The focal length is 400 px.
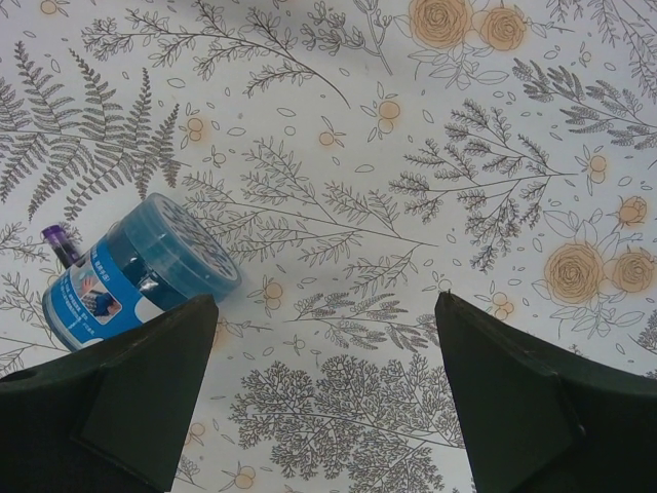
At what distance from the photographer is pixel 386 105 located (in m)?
0.245

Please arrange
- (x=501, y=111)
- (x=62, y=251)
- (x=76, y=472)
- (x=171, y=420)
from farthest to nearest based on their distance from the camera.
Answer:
(x=501, y=111) > (x=62, y=251) > (x=171, y=420) > (x=76, y=472)

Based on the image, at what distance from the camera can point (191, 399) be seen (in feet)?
0.404

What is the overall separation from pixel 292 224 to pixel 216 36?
0.120 metres

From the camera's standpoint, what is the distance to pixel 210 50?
0.238m

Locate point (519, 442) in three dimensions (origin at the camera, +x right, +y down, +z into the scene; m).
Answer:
(0.040, 0.040, 0.085)

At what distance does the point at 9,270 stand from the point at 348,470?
23.9 centimetres

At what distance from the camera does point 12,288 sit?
0.236 meters

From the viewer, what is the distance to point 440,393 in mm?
255

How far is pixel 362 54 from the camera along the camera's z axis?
0.799 feet

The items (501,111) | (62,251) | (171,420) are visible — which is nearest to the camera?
(171,420)

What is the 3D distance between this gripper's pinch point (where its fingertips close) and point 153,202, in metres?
0.099

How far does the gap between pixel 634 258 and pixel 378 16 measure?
224 mm

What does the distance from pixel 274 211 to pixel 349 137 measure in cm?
6.4

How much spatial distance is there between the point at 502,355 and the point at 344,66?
205 mm

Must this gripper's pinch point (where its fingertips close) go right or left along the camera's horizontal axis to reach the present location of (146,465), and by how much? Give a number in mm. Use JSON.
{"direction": "left", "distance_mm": 41}

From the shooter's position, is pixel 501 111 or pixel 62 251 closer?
pixel 62 251

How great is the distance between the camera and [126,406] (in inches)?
3.34

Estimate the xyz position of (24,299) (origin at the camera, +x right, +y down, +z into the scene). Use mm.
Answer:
(-181, 29, 237)

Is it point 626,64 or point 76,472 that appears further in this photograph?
point 626,64

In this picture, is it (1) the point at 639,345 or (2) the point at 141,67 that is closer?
(2) the point at 141,67

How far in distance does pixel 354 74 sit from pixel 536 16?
12.1 cm

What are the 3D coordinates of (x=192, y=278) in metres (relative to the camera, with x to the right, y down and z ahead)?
(-0.062, 0.013, 0.184)

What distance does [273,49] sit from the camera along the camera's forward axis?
0.240 m

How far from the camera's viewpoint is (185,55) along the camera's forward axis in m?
0.237

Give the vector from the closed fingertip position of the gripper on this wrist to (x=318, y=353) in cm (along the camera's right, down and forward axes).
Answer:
(-0.5, 4.4, 10.0)

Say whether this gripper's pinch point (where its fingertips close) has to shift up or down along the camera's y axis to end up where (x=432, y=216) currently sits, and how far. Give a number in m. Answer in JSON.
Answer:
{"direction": "up", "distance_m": 0.041}
